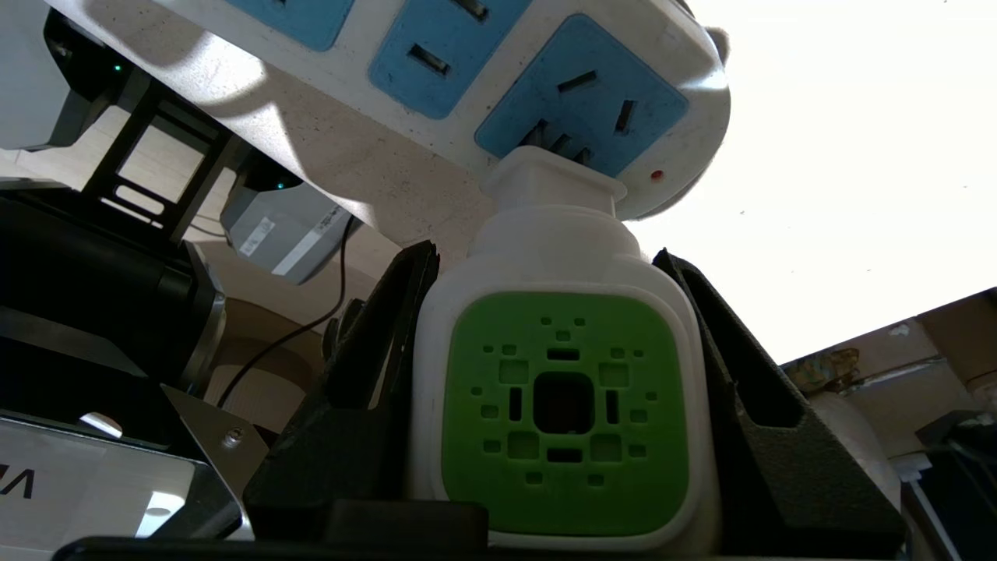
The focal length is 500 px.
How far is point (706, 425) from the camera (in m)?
0.081
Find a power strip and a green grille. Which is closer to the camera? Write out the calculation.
Power strip: at (586, 79), depth ~ 11.7 cm
Green grille: at (565, 454), depth ~ 7.7 cm
Comparison: 7.7 < 11.7
Closer to the camera: green grille
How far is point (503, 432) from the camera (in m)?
0.077
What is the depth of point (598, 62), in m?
0.115
